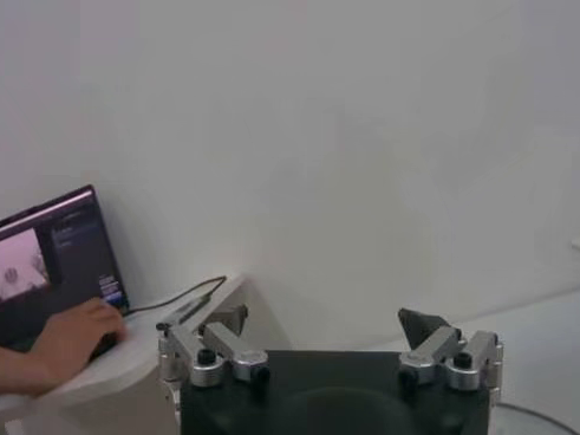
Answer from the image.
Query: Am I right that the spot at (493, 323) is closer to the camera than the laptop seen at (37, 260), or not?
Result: yes
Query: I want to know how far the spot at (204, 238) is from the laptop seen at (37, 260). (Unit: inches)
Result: about 13.6 inches
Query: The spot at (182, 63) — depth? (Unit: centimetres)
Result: about 68.2 centimetres
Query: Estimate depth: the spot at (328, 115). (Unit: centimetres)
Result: about 64.1 centimetres
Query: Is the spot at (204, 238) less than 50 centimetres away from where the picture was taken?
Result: no
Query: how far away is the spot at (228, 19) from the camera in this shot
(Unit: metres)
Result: about 0.651 metres
